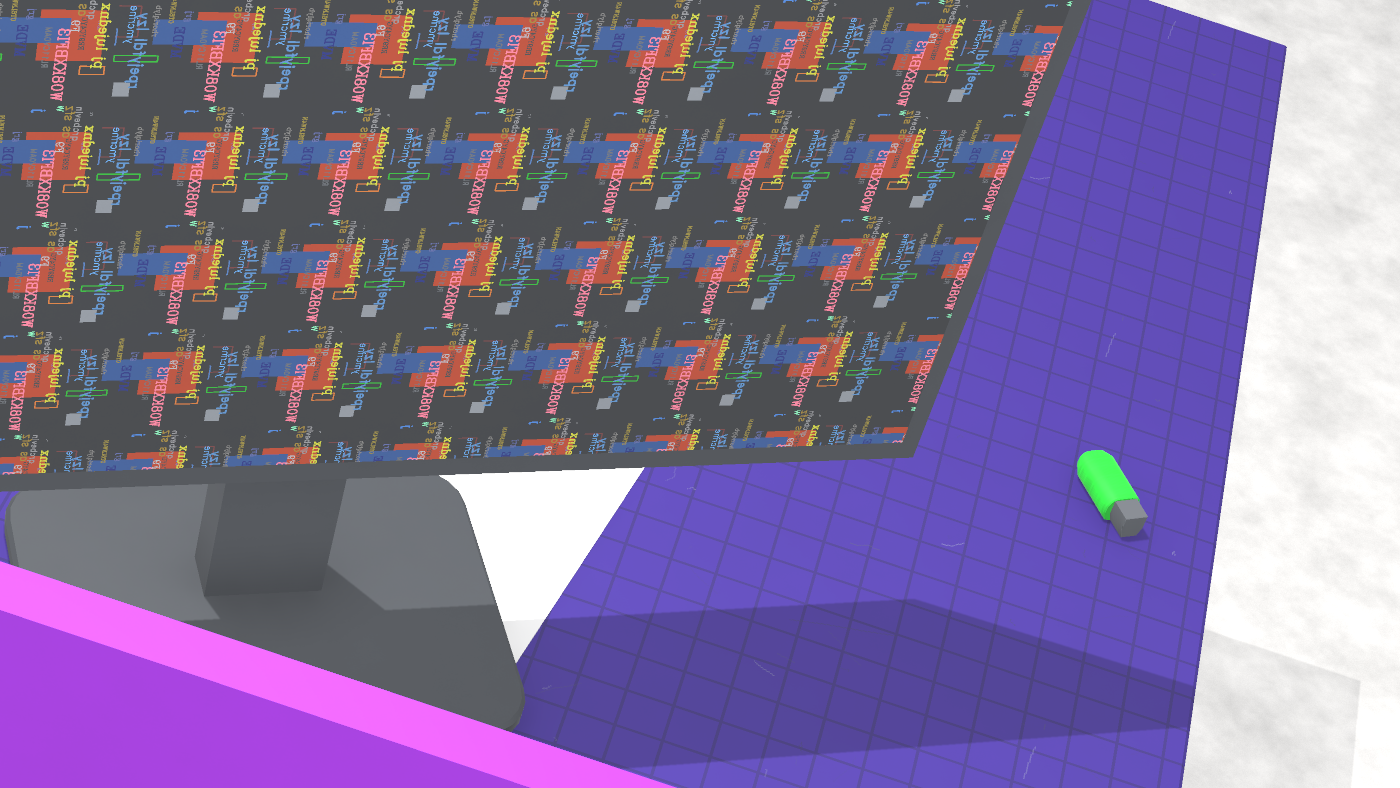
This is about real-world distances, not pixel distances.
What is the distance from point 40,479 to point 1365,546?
1804 millimetres

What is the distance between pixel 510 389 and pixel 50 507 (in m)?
0.23

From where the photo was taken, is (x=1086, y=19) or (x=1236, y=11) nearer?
(x=1086, y=19)

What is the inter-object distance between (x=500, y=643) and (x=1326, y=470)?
166.0 centimetres

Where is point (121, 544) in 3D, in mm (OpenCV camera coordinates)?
(-266, 69, 1466)

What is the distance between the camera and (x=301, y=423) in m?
1.38

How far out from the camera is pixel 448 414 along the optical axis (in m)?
1.40

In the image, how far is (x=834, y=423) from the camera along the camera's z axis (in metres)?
1.48

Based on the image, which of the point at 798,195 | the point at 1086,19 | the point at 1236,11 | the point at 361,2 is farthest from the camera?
the point at 1236,11

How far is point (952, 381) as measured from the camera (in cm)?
170.8

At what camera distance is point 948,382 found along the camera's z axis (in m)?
1.71

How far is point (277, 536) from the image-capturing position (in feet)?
4.72

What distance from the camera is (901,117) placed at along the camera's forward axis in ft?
4.43

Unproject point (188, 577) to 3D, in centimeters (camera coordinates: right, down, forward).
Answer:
(-23.5, 8.4, 146.1)

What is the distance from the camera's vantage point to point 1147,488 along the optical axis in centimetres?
168.1

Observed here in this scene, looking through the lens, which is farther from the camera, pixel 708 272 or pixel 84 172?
pixel 708 272
